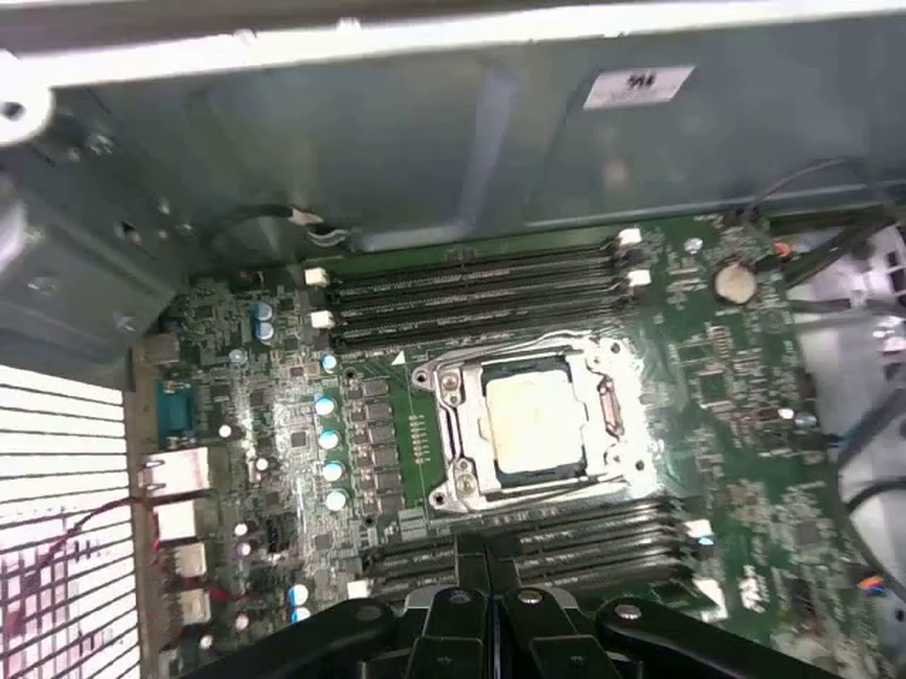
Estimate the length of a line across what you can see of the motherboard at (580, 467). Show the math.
Real size ~ 29.9 cm
Opposite edges: (157, 513), (827, 441)
Size in the image = sqrt((827 - 157)**2 + (513 - 441)**2) = 674 px
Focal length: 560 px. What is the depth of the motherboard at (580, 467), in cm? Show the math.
Distance = focal length * real size / size in the image = 560 * 29.9 / 674 = 24.8 cm
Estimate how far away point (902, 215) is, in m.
0.277
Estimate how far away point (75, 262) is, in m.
0.154
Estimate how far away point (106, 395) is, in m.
0.203
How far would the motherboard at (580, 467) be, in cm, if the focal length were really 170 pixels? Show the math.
Distance = focal length * real size / size in the image = 170 * 29.9 / 674 = 7.5 cm
